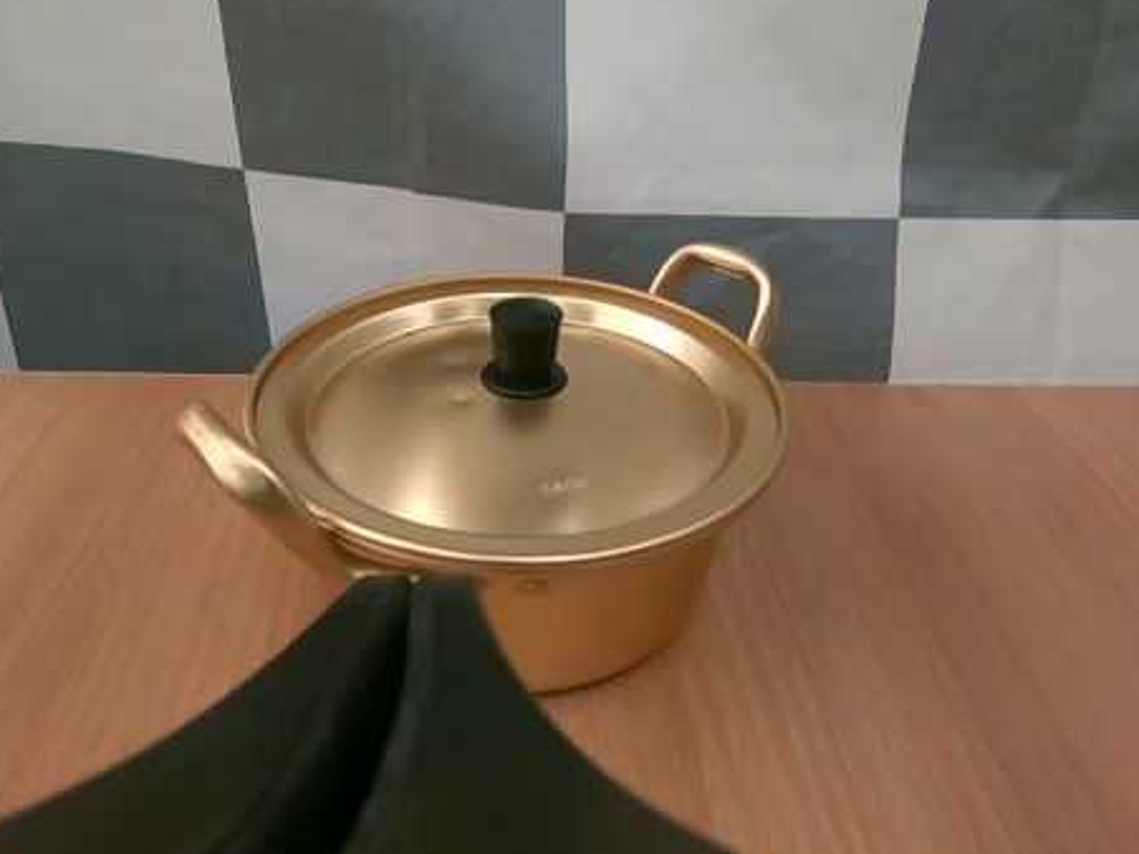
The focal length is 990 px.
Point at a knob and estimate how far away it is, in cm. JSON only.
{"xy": [521, 372], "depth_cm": 30.6}
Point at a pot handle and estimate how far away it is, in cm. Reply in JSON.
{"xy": [690, 258], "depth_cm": 37.9}
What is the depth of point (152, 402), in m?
0.441
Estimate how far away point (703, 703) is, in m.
0.296
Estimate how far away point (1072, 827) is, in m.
0.260
